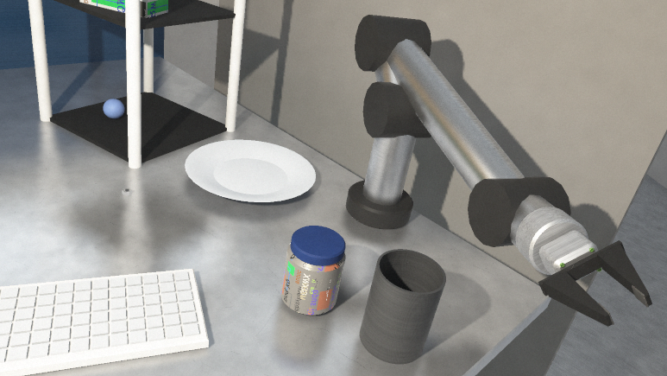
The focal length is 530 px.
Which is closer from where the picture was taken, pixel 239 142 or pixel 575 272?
pixel 575 272

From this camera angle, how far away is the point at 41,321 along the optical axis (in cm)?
58.5

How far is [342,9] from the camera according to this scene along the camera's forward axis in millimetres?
1224

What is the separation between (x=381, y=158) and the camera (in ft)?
2.805

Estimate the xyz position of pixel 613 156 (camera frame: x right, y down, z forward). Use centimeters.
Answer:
(47.4, -5.2, 88.5)

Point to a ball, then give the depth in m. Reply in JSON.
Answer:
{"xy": [113, 108], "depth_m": 1.046}

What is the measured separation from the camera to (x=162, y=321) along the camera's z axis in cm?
61.8

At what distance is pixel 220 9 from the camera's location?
1020 millimetres

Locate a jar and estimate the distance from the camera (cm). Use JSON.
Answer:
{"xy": [313, 270], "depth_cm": 64.4}

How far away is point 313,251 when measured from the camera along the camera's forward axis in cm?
64.3

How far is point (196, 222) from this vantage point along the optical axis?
82.1 cm

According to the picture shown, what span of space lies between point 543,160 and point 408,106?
33.4 centimetres

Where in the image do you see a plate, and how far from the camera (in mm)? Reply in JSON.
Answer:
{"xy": [250, 170], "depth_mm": 984}

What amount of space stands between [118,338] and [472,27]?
0.808m

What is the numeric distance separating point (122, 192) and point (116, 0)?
0.316 meters

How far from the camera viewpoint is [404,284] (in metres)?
0.678

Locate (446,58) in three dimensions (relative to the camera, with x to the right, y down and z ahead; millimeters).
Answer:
(229, -262, 1063)

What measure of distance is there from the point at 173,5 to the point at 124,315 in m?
0.612

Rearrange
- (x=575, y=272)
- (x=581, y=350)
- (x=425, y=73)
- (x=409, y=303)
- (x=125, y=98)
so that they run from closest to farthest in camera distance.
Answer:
(x=575, y=272), (x=409, y=303), (x=425, y=73), (x=125, y=98), (x=581, y=350)

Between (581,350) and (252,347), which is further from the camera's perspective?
(581,350)
